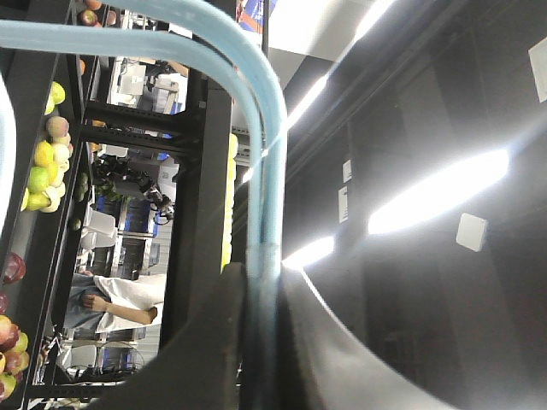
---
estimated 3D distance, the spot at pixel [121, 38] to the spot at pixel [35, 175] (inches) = 50.2
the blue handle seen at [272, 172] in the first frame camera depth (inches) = 4.9
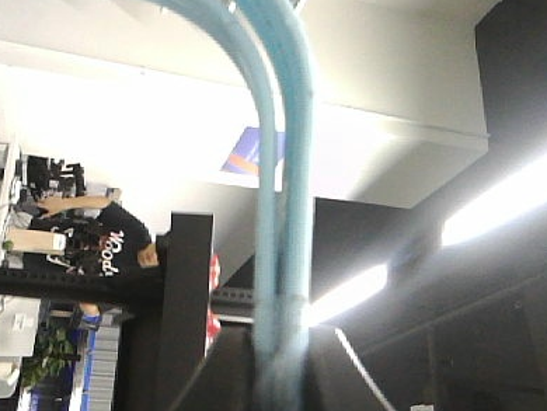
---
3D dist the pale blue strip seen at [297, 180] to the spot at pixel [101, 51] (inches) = 131.3
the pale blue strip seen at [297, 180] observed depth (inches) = 4.1
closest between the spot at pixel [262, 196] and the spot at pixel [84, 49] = spot at pixel [262, 196]
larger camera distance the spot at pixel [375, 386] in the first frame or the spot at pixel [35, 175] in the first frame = spot at pixel [35, 175] in the first frame
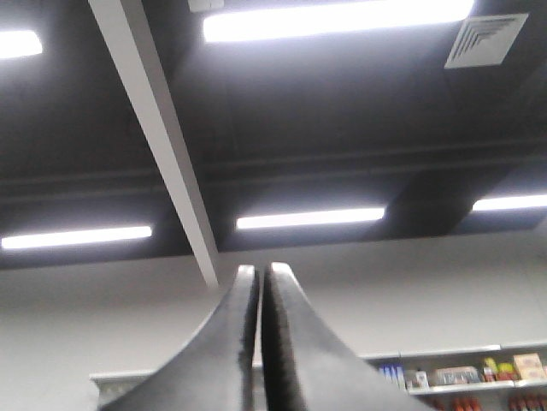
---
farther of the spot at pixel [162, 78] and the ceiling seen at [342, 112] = ceiling seen at [342, 112]
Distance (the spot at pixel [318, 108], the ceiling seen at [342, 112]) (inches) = 8.8
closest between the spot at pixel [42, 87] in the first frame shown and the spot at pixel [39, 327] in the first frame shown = spot at pixel [42, 87] in the first frame shown
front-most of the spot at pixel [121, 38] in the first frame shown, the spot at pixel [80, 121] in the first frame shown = spot at pixel [121, 38] in the first frame shown
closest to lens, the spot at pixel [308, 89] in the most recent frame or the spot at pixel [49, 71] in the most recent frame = spot at pixel [49, 71] in the most recent frame
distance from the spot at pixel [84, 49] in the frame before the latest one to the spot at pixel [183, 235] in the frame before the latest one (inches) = 74.8
